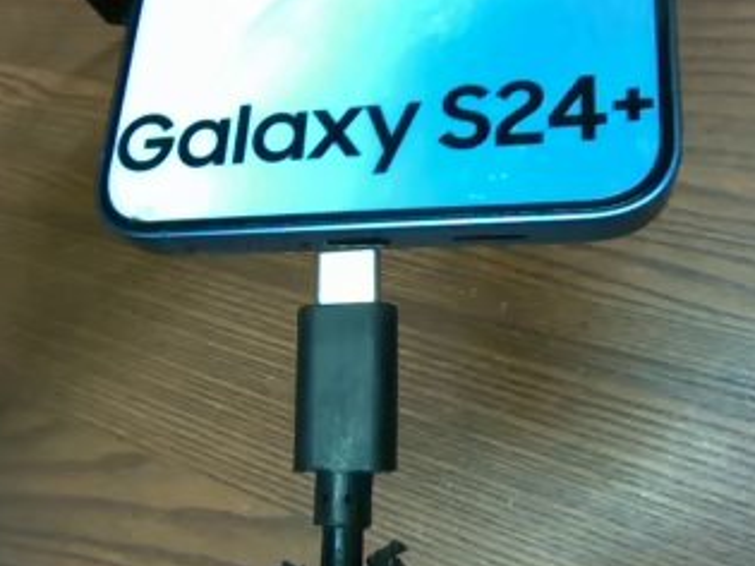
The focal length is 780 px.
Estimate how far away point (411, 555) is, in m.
0.271
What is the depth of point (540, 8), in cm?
9.4
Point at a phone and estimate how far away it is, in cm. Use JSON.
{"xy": [396, 82], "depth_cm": 9.7}
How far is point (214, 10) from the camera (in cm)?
10.6
